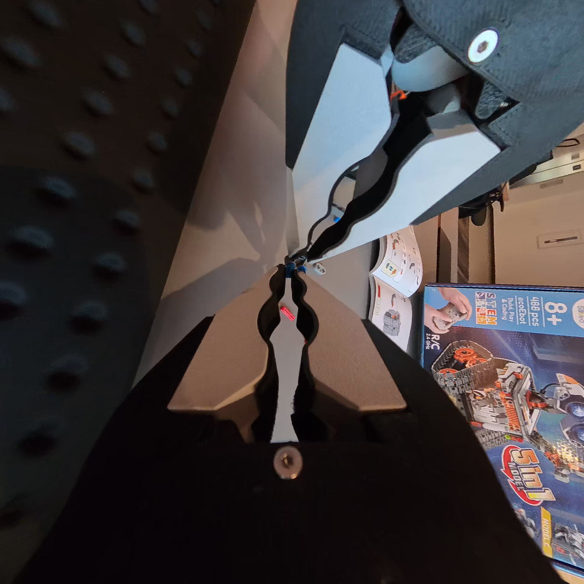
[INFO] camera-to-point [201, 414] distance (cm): 6.3
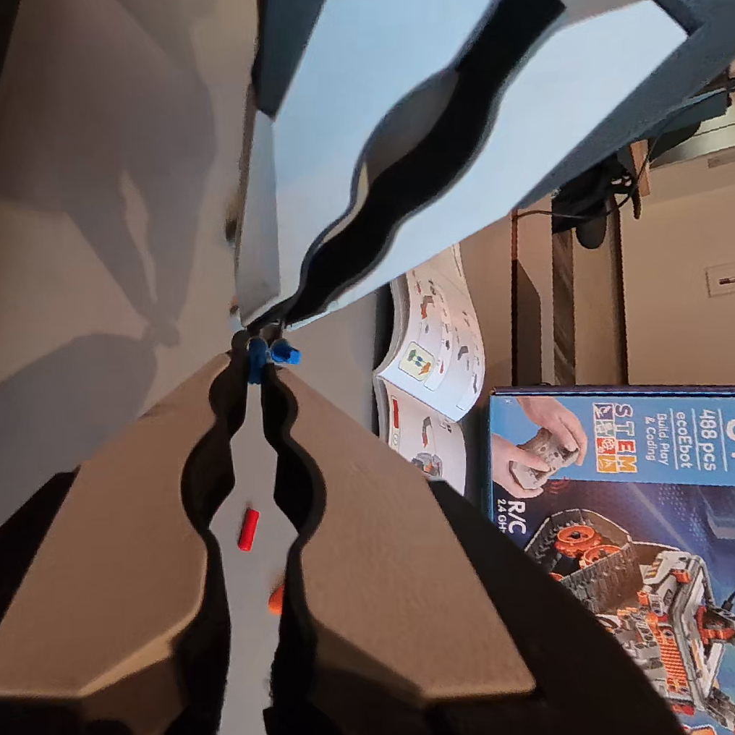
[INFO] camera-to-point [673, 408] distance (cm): 43.1
